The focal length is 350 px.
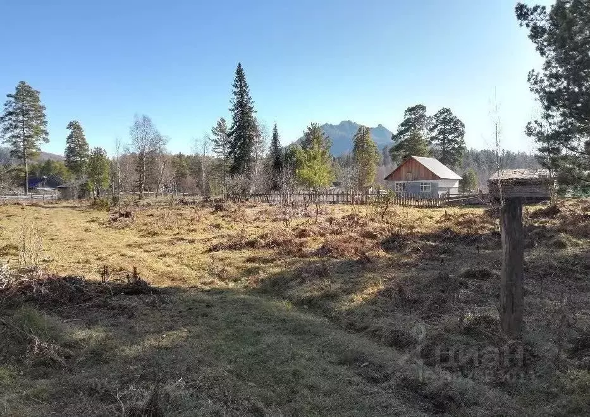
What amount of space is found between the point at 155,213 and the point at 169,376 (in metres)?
20.9

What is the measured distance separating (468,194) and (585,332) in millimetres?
32026

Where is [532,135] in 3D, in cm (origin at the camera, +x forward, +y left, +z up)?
(1393, -952, 292)

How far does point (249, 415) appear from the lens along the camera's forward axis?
146 inches

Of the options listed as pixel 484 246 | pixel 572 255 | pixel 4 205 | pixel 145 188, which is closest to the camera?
pixel 572 255

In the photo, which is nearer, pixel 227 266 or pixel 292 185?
pixel 227 266

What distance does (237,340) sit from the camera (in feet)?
19.3

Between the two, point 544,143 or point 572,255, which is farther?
point 544,143

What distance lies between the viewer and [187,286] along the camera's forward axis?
9.06 m

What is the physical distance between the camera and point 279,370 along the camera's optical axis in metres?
4.85

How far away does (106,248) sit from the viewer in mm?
12938

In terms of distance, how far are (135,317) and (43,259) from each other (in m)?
6.18

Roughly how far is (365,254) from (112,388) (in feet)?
28.3

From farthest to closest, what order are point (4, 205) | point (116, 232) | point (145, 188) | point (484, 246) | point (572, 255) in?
1. point (145, 188)
2. point (4, 205)
3. point (116, 232)
4. point (484, 246)
5. point (572, 255)

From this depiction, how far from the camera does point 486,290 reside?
7918 millimetres

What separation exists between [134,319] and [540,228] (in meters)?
15.4

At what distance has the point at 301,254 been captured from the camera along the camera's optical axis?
11656mm

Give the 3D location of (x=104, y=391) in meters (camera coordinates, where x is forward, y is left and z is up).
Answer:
(3.89, 2.13, -2.05)

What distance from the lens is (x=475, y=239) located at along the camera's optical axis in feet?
45.4

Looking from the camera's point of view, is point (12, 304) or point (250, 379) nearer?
point (250, 379)

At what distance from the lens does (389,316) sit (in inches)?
263

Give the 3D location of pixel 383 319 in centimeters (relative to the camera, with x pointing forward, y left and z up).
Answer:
(654, -166, -209)

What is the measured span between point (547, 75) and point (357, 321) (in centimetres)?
1284
